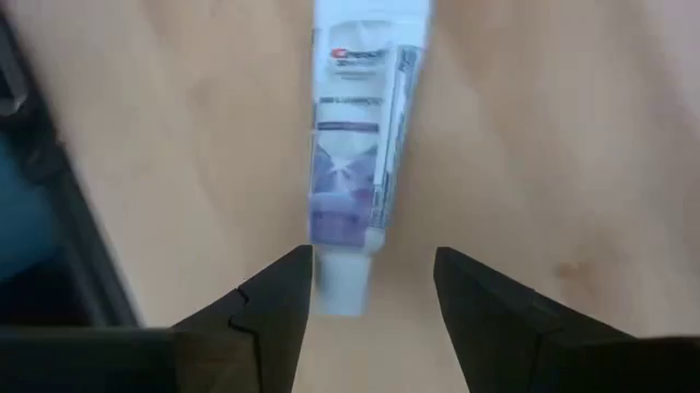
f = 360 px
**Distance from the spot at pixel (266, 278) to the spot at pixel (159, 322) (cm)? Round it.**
9 cm

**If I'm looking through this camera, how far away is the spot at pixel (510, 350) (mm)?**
67 mm

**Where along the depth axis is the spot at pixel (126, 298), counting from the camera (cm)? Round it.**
14 cm

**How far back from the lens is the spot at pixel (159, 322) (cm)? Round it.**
14 cm

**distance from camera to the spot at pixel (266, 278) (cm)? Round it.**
8 cm

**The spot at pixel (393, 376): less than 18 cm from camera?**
Yes

